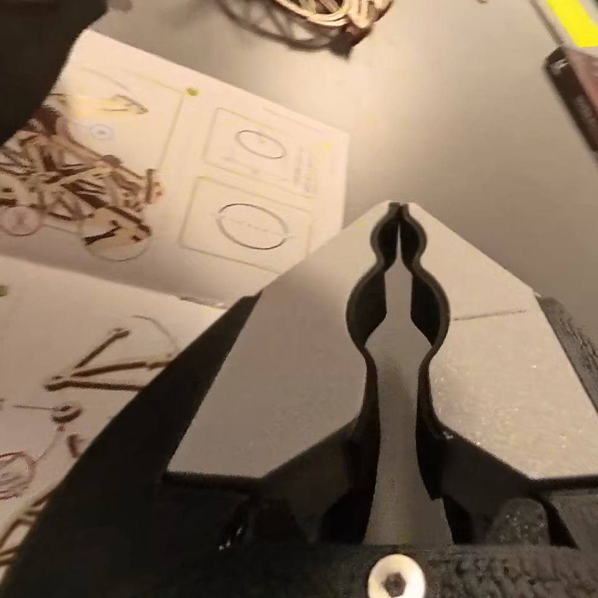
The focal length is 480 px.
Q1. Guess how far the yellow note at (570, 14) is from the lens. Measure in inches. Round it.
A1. 16 inches

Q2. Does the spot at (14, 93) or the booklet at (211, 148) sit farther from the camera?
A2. the booklet at (211, 148)

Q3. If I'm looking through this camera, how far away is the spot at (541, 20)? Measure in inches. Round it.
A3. 15 inches

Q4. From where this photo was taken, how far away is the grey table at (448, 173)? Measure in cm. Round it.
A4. 23 centimeters

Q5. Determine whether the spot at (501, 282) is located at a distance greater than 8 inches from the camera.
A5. nope

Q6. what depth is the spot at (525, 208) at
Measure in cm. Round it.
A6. 25 centimeters

